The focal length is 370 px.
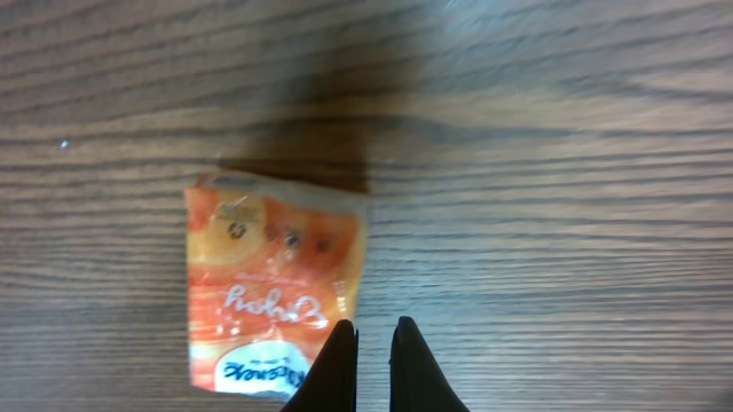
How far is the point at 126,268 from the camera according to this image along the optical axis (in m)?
0.142

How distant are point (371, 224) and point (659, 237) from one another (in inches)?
3.85

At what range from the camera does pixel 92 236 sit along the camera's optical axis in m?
0.137

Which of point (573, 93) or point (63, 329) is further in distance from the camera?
point (63, 329)

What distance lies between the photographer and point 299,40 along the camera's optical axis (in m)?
0.109

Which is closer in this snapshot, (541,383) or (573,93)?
(573,93)

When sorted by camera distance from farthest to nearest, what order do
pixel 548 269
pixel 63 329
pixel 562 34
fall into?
pixel 63 329 > pixel 548 269 > pixel 562 34

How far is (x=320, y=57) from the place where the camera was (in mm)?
110

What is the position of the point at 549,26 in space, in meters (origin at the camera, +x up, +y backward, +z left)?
(0.051, -0.104, -0.051)

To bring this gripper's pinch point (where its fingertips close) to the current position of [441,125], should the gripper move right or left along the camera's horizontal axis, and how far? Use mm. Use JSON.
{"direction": "right", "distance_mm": 24}

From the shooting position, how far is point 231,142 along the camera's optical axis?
4.77 inches

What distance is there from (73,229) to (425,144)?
0.132 meters

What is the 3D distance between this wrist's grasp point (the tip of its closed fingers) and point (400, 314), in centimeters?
5.0

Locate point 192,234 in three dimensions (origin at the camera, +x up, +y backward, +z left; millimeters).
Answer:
(-9, -119, 56)

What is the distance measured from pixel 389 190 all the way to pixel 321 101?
3.6cm

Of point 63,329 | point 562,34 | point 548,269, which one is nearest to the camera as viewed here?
point 562,34

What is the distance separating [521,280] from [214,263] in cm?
10.6

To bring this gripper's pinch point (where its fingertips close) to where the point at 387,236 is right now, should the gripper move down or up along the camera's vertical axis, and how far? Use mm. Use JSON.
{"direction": "up", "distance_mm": 23}

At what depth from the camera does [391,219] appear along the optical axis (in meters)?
0.128

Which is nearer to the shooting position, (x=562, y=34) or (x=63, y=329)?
(x=562, y=34)

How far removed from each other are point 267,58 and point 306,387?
9.1 cm

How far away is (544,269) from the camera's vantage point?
13.2 cm

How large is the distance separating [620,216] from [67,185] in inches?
7.52

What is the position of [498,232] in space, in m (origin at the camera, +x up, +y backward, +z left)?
(-0.009, -0.128, -0.045)

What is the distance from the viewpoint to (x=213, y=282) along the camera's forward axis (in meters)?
0.121

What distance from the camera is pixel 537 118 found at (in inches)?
4.45

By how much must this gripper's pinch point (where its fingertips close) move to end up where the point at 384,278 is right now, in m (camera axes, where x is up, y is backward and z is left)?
(0.007, -0.042, -0.007)
